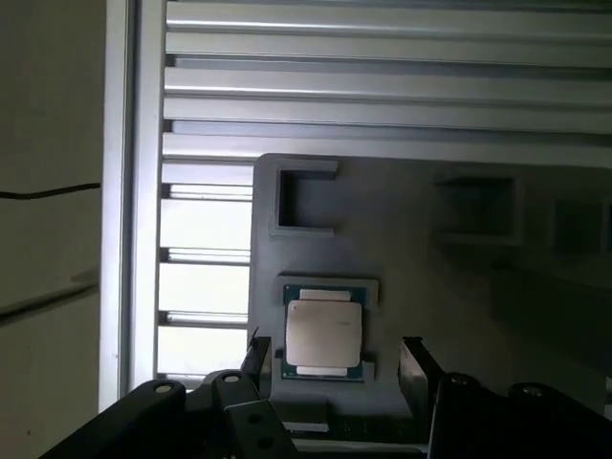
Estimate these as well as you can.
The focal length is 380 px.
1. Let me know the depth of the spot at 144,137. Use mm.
Looks like 231 mm.
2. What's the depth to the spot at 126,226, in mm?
Estimated at 235 mm.
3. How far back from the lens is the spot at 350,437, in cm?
I'd say 21.2 cm.
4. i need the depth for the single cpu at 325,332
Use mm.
212 mm from the camera.
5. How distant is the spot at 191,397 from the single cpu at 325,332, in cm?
Around 11.3 cm, point to point.
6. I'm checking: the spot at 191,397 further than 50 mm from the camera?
yes
